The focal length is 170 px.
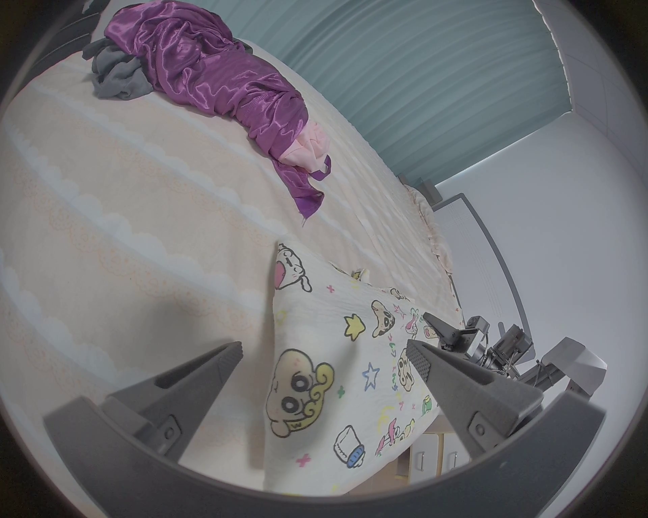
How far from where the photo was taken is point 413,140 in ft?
4.155

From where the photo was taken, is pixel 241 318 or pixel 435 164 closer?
pixel 241 318

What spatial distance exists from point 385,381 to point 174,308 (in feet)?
0.552

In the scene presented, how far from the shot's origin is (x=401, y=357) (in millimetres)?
161

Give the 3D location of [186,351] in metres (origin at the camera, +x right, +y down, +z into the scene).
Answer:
(-0.082, 0.056, 0.081)

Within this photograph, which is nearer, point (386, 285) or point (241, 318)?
point (241, 318)

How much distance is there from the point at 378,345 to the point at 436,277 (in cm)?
75.5

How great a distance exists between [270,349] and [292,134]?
24.0cm

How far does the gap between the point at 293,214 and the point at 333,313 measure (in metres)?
0.128

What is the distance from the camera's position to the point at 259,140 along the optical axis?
187 millimetres

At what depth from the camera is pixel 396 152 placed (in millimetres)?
1385

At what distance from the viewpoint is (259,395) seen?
0.099m

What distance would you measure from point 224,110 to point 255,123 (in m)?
0.049

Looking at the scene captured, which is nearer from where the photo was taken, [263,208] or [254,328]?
[254,328]

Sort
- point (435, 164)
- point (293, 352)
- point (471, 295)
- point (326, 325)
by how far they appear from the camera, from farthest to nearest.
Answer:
point (435, 164)
point (471, 295)
point (326, 325)
point (293, 352)

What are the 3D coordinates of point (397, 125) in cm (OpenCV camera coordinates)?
(62.4, -111.8, 117.5)

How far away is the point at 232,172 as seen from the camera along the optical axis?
0.159 meters

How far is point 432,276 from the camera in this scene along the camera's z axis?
2.247 ft

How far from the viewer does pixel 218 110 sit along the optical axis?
0.530 ft

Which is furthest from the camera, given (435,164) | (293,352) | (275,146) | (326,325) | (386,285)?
(435,164)

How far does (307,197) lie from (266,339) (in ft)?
0.557

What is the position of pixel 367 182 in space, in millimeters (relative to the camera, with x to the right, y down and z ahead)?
(132, -229, 491)

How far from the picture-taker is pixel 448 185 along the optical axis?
4.916ft
